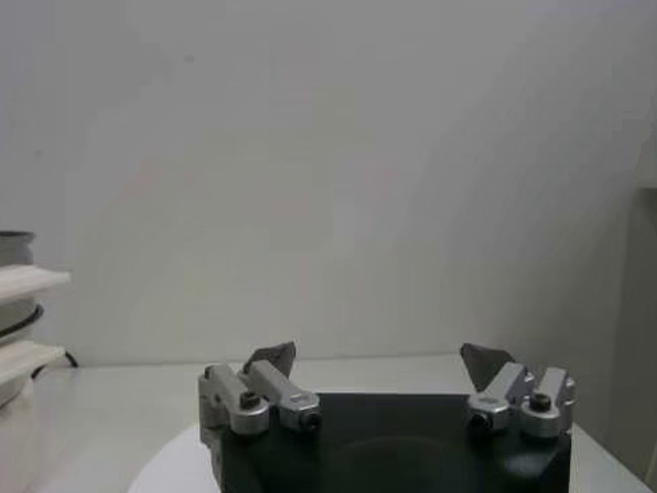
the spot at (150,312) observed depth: 28 inches
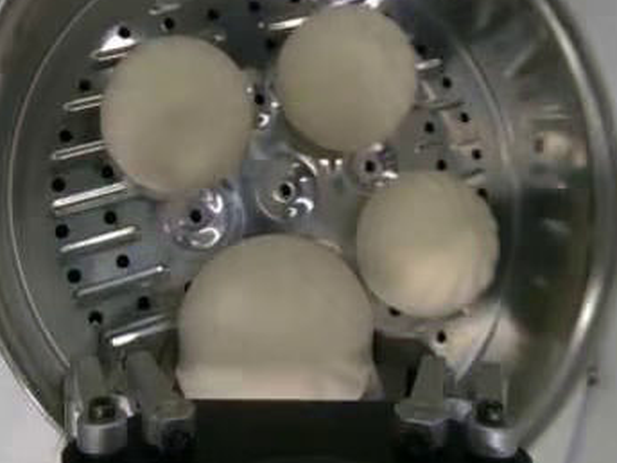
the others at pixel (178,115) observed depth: 11 inches
